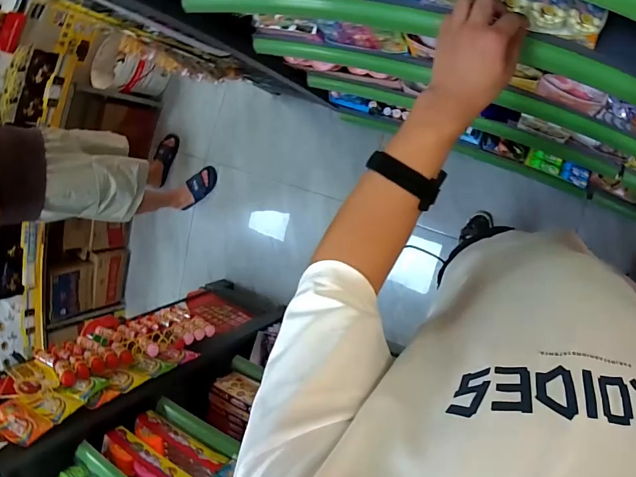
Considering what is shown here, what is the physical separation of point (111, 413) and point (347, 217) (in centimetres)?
79.3

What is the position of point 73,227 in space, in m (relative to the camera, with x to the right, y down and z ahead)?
(-1.140, -0.069, 1.651)

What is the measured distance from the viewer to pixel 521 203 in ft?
4.283

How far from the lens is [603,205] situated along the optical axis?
105.9 cm

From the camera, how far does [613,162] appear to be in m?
0.798

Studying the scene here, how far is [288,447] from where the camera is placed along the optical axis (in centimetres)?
24.4

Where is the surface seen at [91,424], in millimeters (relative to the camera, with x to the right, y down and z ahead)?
(-543, 403, 767)

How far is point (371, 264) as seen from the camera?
1.302 ft

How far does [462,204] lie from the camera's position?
49.51 inches

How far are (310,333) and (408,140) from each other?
8.23 inches

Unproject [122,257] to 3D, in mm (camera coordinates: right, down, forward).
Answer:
(-1018, 79, 1948)

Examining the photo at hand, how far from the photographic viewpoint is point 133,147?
1728mm

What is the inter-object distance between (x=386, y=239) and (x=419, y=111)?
13.5 cm

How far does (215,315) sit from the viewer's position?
4.662 feet

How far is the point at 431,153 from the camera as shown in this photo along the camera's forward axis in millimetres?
391
